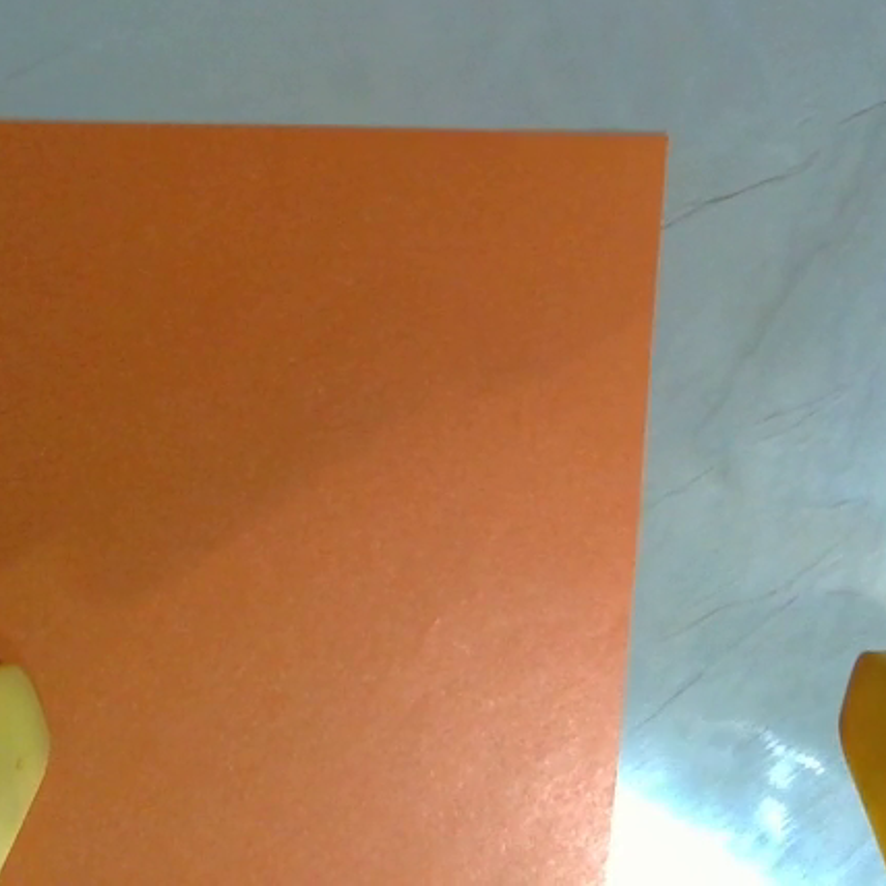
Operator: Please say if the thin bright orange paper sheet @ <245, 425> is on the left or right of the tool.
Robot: left
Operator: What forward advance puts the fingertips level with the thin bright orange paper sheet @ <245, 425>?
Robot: 0.019 m
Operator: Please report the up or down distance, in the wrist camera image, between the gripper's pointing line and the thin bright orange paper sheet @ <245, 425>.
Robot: up 0.025 m
